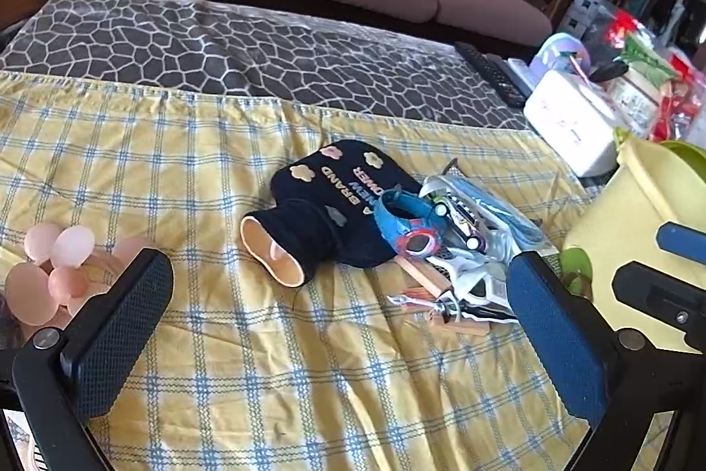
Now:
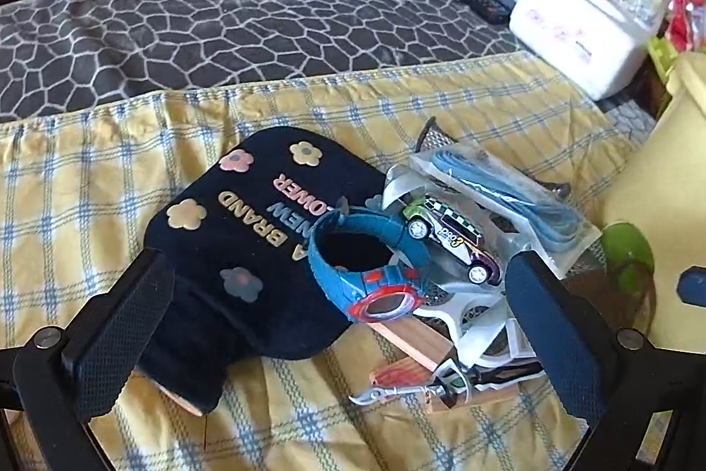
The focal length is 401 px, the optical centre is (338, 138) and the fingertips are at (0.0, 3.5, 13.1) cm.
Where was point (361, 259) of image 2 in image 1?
[408, 215]
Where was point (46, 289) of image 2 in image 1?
[188, 200]
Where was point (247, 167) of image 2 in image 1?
[338, 157]
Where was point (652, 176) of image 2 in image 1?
[600, 221]
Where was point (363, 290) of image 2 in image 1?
[409, 228]
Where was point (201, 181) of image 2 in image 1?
[309, 158]
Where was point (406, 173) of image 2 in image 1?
[437, 181]
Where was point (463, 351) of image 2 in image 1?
[457, 288]
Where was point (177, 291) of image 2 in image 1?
[303, 207]
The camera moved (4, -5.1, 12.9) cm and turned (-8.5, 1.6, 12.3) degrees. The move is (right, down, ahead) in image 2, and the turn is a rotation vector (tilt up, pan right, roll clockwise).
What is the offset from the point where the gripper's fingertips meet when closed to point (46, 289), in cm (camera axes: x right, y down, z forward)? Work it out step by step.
Same point in image 1: (188, 200)
Lens distortion: too large to triangulate
Estimated depth ≈ 15.8 cm
Right of the camera ≈ -15.3 cm
Down from the camera ≈ 7.9 cm
From the fingertips = (right, down, depth) − fingertips = (-15.3, 7.9, 15.8) − (0.0, 3.5, 13.1) = (-15.3, 4.4, 2.7) cm
Between the fingers? no
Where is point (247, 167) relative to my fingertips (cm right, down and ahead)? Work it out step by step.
Same point in image 1: (338, 157)
Lens distortion: small
Corrected for the turn = (338, 157) rotated by (8.5, -1.6, -12.3) degrees = (325, 99)
Parallax in x = 325 − 247 = 78 px
Pixels from centre = 325 − 338 = -13 px
Depth = (focal length × move right − pixels from centre × move ahead) ÷ parallax = (401 × 4 − (-13) × 12.9) ÷ 78 = (1604 − (-167.7)) ÷ 78 = 1771.7 ÷ 78 = 22.7 cm
Right of the camera ≈ -5.3 cm
Down from the camera ≈ 1.7 cm
From the fingertips = (right, down, depth) − fingertips = (-5.3, 1.7, 22.7) − (0.0, 3.5, 13.1) = (-5.3, -1.8, 9.6) cm
Between the fingers? no
